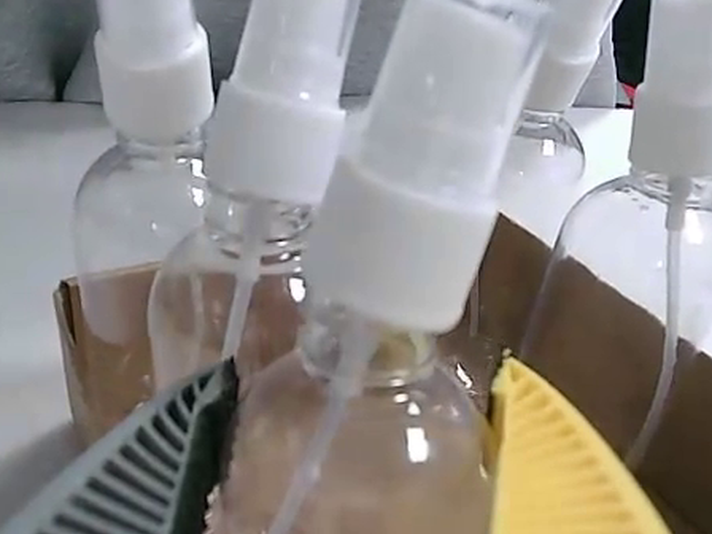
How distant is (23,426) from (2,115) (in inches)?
6.74

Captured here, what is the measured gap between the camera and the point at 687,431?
210 mm

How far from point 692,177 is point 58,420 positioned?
18.3 cm

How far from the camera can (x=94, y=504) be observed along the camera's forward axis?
0.282 ft

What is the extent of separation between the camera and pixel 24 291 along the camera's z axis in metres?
0.243

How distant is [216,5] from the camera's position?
31.1 centimetres

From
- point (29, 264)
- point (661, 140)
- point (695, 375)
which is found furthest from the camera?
point (29, 264)

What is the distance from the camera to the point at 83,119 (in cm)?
32.7

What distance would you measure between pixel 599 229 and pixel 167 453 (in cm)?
13.1

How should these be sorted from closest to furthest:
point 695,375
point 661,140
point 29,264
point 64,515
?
point 64,515 → point 661,140 → point 695,375 → point 29,264

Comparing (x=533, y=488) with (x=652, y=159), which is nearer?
(x=533, y=488)

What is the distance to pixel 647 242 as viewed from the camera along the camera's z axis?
180 millimetres

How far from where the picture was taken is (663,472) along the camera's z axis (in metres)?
0.219

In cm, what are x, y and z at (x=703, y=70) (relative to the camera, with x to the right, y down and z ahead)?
(7.3, -4.2, 15.6)

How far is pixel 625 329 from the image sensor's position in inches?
7.68

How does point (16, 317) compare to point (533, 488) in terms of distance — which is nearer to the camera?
point (533, 488)

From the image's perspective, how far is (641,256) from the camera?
182 mm

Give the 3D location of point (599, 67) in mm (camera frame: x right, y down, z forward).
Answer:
(148, -122, 444)

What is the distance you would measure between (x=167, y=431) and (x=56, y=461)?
0.124m

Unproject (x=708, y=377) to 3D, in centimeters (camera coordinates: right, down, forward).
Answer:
(9.5, 3.0, 20.2)

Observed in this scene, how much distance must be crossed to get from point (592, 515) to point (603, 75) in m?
0.410

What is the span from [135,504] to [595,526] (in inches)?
2.16

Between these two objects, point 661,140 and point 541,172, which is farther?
point 541,172
